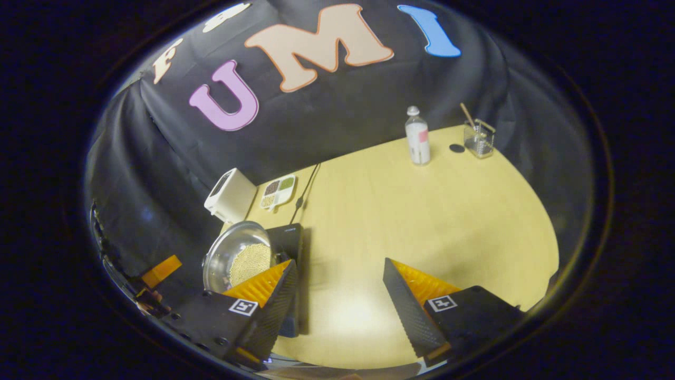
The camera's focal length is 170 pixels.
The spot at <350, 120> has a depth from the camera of twenty-one inches.
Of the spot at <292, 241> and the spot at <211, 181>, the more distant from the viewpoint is the spot at <211, 181>.
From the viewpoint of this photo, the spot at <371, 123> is twenty-one inches away.
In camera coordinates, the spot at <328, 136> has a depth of twenty-three inches.
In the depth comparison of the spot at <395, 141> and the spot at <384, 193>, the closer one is the spot at <384, 193>.
